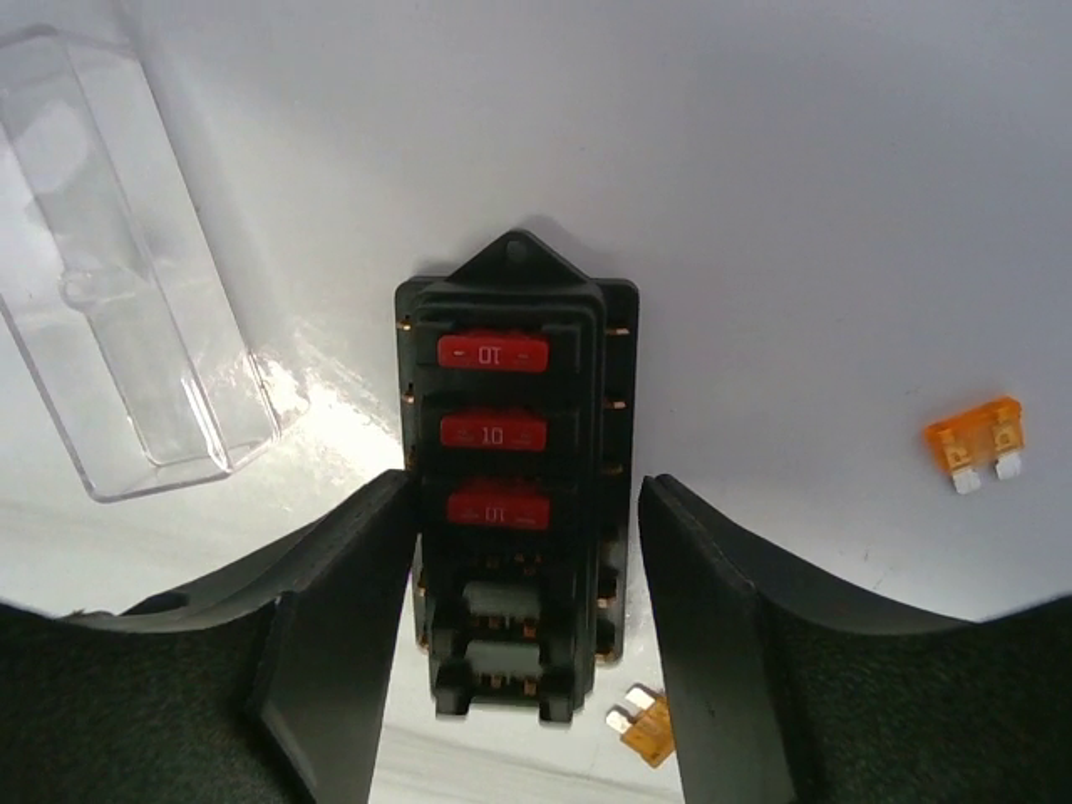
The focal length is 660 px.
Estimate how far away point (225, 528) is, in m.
0.17
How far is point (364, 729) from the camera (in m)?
0.10
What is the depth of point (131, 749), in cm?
5.0
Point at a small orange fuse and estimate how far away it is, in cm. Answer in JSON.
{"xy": [980, 436], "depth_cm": 14.4}
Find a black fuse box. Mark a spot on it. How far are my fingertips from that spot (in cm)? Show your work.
Where the fingertips would meet: pixel (515, 486), depth ≈ 14.9 cm
Black fuse box: pixel (515, 344), depth ≈ 11.8 cm
Ahead = object depth - fingertip depth = 11.8 - 14.9 = -3.1 cm
Right of the fingertips ≈ 0.1 cm
Down from the fingertips ≈ -2.9 cm
Distance = √(ahead² + right² + down²) = √((-3.1)² + 0.1² + (-2.9)²) = 4.2 cm
